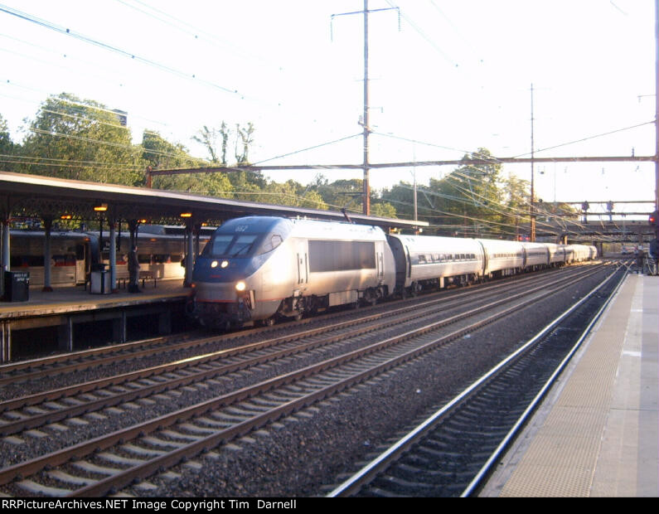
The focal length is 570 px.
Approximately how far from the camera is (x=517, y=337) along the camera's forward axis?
49.1ft

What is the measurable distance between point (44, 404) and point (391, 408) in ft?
16.5

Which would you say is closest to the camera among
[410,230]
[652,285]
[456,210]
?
[652,285]

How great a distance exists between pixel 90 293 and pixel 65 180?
194 inches

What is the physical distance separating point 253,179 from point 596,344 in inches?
2338

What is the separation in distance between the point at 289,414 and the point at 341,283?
10368mm

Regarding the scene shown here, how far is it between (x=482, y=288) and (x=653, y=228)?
16431 mm

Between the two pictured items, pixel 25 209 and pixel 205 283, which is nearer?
pixel 205 283

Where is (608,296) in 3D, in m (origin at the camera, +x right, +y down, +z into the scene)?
(13.53, 1.91, 27.62)

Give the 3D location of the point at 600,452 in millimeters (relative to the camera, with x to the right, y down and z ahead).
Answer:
(2698, 1943, 5676)

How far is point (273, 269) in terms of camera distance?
14.5 meters

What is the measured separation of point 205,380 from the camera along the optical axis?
975cm

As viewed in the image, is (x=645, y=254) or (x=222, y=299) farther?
(x=645, y=254)

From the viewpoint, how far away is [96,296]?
52.7 ft

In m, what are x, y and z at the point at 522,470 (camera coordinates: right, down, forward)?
(1.78, 1.97, 5.26)

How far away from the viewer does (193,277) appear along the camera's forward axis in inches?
578

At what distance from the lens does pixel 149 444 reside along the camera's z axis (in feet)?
21.7

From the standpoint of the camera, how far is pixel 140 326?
18.1 metres

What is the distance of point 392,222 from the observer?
1019 inches

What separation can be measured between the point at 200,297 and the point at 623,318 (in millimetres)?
11830

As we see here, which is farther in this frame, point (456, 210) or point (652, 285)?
point (456, 210)

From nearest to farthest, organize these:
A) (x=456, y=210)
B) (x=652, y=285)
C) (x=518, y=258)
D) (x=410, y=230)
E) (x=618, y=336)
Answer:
(x=618, y=336) < (x=652, y=285) < (x=518, y=258) < (x=410, y=230) < (x=456, y=210)

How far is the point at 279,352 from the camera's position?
11.7 m
